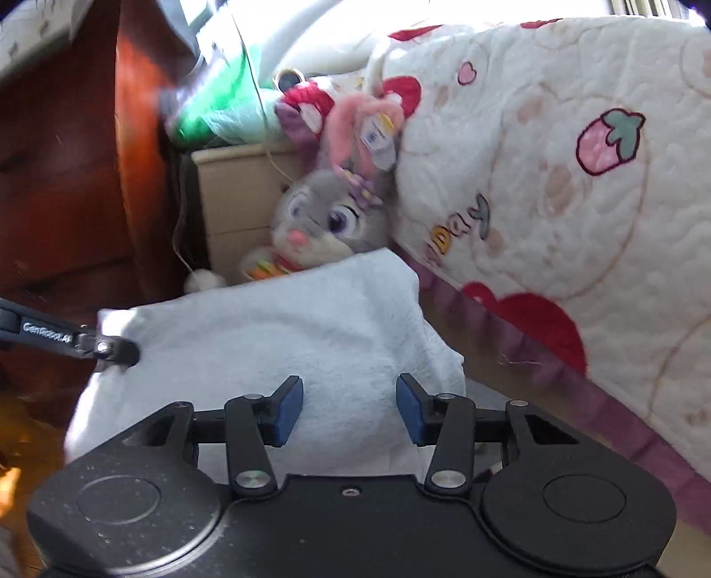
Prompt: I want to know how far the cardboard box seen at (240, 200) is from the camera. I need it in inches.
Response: 22.6 in or so.

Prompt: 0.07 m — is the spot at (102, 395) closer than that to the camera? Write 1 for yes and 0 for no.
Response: 0

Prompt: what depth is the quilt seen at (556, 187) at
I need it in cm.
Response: Maybe 24.8 cm.

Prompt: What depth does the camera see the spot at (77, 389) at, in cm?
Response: Its depth is about 40.0 cm.

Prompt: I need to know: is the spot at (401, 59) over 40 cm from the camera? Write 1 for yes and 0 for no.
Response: 1

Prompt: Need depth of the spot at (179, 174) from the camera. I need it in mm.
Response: Somewhere near 568 mm.

